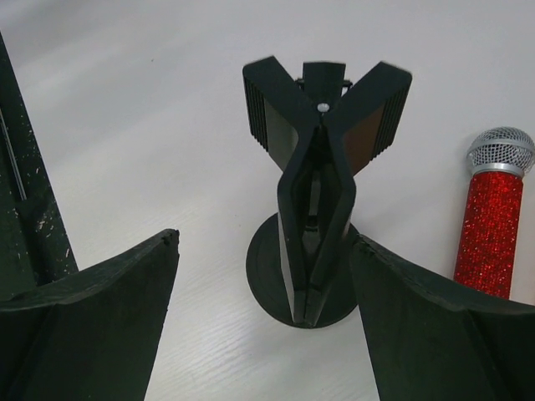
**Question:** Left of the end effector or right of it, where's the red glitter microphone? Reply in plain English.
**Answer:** Aligning the TCP with the red glitter microphone requires a shift to the right.

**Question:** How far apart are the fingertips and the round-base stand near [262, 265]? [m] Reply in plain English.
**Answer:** From the fingertips, the distance to the round-base stand comes to 0.143 m.

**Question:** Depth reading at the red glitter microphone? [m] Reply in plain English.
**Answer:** The range from the camera to the red glitter microphone is 0.270 m.

